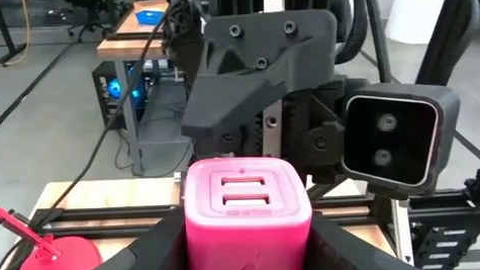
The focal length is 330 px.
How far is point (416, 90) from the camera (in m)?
0.151
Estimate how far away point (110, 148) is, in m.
2.488
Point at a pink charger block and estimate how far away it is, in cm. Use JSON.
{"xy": [246, 234], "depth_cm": 8.1}
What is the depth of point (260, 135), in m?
0.168
